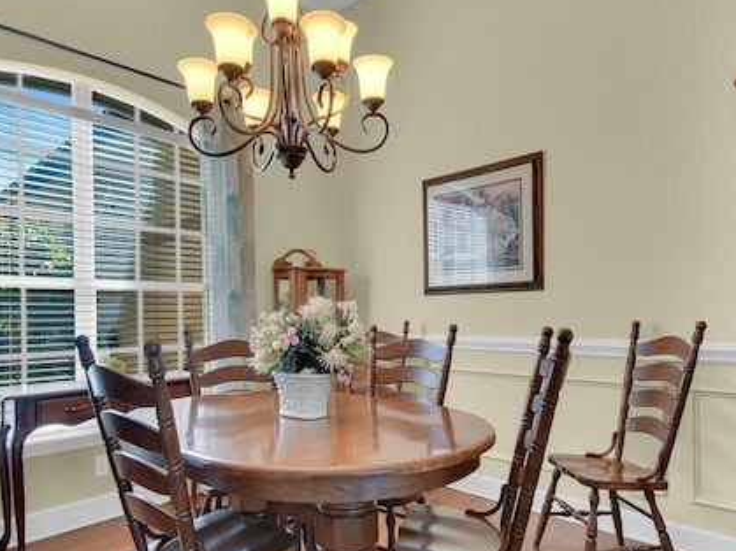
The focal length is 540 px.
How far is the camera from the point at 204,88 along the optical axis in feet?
6.93

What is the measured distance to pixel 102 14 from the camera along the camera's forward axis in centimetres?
315

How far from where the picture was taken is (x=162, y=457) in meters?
1.25

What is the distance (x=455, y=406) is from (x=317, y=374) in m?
1.91

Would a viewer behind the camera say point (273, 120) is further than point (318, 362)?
Yes

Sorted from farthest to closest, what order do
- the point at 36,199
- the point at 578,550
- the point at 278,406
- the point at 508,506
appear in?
the point at 36,199
the point at 578,550
the point at 278,406
the point at 508,506

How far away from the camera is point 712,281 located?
2.49 meters

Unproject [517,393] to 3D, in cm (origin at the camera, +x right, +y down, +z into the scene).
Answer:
(88, 71, 314)

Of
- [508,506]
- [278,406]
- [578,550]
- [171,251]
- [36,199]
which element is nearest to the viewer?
[508,506]

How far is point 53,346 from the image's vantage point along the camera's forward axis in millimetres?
2932

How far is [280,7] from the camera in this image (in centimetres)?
201

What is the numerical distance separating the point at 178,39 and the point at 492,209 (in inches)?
88.1

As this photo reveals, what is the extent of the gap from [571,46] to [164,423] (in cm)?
289

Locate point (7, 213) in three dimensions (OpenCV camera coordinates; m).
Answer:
(-1.87, -0.32, 2.80)

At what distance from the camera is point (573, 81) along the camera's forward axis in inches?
119

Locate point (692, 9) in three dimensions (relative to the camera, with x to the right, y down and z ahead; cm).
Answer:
(150, -122, 263)

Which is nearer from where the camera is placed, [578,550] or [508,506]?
[508,506]

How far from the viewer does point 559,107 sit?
3.07 metres

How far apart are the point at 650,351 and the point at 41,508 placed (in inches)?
123

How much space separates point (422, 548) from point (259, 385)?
2.21 meters

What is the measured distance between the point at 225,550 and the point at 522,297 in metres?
2.24

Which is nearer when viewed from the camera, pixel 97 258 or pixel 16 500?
pixel 16 500

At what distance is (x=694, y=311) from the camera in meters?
2.53
